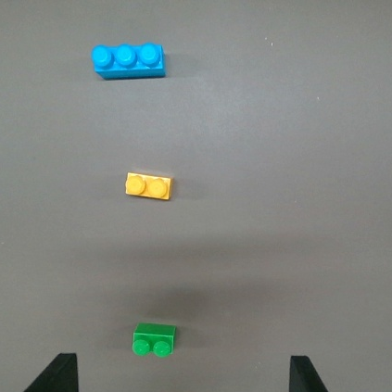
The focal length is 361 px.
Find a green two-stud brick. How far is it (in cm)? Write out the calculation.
Pixel: (154, 339)
Edges: (132, 338), (175, 341)
Apparent span = √((175 - 132)² + (341 - 338)²) = 43 px
Real span ≈ 6.5 cm
Depth = focal length · real span / apparent span = 361 · 6.5 / 43 = 54.6 cm
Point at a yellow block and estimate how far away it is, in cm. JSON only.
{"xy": [149, 186], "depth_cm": 52.0}
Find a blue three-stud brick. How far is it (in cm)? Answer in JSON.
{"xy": [128, 61], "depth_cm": 48.1}
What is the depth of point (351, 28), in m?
0.51
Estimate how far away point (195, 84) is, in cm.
52.7
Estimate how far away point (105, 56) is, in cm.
47.8
